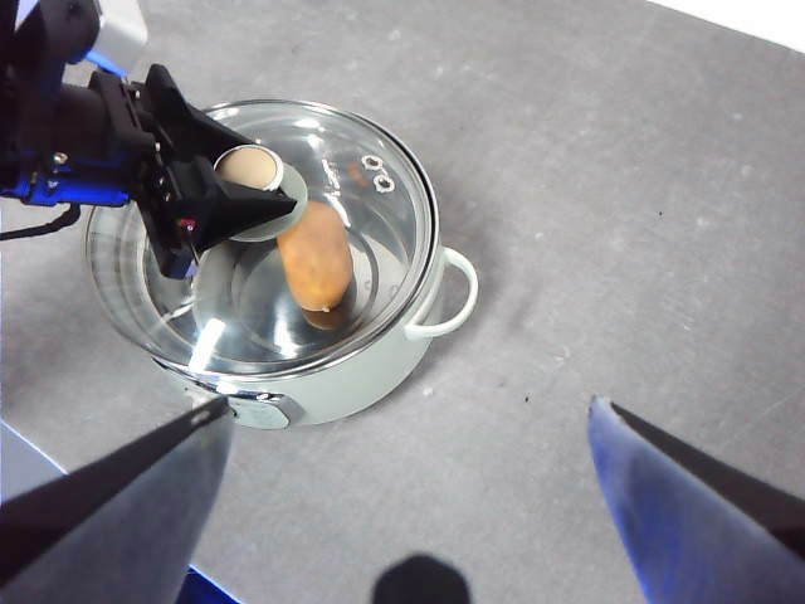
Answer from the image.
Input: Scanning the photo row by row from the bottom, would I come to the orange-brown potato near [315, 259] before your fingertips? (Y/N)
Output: N
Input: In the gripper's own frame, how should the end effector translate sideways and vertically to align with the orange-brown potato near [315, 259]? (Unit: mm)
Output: left 74 and down 56
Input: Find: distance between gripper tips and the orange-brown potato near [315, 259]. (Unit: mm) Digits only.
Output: 316
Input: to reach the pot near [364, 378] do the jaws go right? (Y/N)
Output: N
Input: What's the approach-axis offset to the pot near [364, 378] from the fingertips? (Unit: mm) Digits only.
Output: 246
